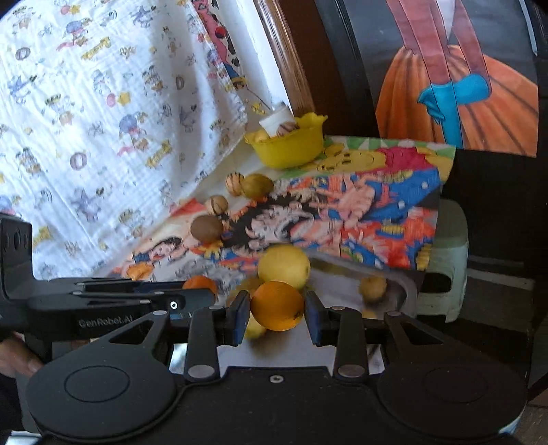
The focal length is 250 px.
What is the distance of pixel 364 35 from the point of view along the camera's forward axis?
59.3 centimetres

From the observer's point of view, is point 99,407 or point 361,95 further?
point 361,95

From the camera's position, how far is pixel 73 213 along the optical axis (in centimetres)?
36.3

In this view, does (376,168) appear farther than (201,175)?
No

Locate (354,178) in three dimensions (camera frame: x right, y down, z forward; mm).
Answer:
(140, -104, 441)

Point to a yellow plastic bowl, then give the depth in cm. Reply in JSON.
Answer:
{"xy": [291, 147], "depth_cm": 56.2}

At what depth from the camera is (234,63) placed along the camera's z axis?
1.934 feet

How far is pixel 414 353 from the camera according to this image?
2.31 inches

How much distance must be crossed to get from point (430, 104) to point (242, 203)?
661 millimetres

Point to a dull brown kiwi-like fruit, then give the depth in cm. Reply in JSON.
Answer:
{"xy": [206, 228], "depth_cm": 43.5}

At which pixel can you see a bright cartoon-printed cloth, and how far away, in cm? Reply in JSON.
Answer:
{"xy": [360, 212], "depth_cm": 38.5}

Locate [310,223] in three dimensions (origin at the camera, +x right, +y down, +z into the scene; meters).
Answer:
(0.054, -0.020, 0.409)

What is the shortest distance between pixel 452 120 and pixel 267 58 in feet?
1.99

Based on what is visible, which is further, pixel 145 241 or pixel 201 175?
pixel 201 175

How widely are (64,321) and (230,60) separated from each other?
2.332ft

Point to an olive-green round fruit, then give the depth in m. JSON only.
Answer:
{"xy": [258, 186], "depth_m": 0.520}

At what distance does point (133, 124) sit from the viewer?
41.2cm

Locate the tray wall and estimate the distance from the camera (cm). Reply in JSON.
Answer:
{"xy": [409, 289], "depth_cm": 22.6}

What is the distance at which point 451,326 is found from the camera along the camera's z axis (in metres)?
0.74

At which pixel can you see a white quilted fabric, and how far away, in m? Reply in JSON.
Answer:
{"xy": [103, 120], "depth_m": 0.367}

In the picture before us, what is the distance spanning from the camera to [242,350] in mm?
252

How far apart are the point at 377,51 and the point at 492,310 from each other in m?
1.01

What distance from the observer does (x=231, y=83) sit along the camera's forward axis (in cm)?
57.0
